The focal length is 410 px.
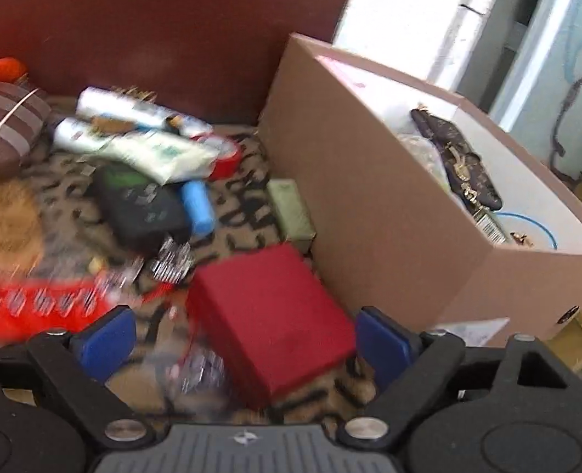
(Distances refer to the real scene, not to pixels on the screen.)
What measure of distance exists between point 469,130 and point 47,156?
473mm

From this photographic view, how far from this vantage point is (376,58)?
49.9 centimetres

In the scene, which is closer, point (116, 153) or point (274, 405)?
point (274, 405)

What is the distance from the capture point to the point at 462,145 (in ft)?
1.346

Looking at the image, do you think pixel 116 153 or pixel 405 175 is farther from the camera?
pixel 116 153

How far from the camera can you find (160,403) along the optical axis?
187mm

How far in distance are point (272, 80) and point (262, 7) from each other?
8.3 cm

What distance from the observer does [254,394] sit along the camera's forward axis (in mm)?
200

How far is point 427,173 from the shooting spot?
0.671ft

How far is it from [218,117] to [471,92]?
1.667 metres

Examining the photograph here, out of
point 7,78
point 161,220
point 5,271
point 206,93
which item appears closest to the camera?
point 5,271

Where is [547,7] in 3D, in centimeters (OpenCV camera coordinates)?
(44.3, -36.6, 50.1)

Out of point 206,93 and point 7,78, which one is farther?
point 206,93

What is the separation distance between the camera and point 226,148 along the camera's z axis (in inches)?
13.82

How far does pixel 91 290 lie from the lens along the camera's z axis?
21.2 centimetres

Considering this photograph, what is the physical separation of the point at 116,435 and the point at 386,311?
0.634 ft

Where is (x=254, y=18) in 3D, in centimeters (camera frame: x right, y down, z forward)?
(-3.2, -21.3, 36.0)

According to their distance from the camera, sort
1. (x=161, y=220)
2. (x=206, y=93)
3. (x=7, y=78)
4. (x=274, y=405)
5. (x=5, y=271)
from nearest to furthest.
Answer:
1. (x=5, y=271)
2. (x=274, y=405)
3. (x=161, y=220)
4. (x=7, y=78)
5. (x=206, y=93)

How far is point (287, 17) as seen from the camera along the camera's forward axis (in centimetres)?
37.1

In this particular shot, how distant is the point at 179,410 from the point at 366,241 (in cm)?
14.7

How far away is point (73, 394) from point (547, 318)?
1.113 feet

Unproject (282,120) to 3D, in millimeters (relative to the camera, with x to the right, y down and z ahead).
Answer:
(-7, -109, 376)

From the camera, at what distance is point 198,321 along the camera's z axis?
0.760 ft
